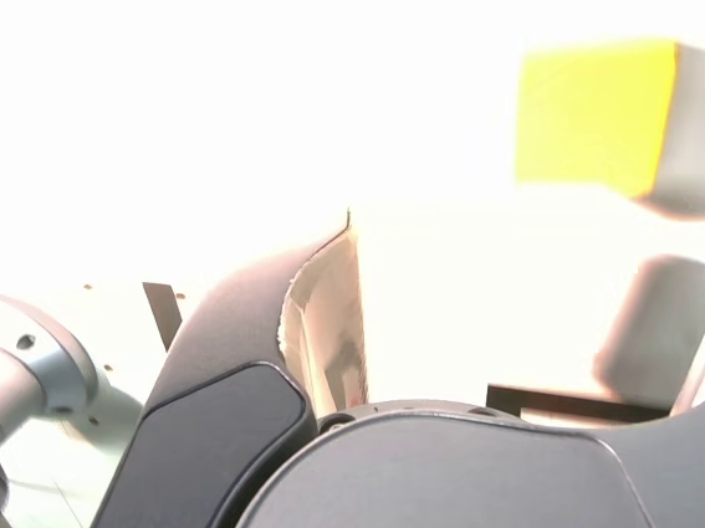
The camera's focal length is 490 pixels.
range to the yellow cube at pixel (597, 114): 6.6 inches
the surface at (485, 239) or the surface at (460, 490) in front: the surface at (460, 490)
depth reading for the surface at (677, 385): 8.5 inches
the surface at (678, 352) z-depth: 8.2 inches
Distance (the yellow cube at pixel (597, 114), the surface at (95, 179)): 9.1 inches
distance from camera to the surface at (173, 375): 2.9 inches
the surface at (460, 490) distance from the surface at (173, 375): 1.8 inches
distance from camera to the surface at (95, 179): 9.7 inches
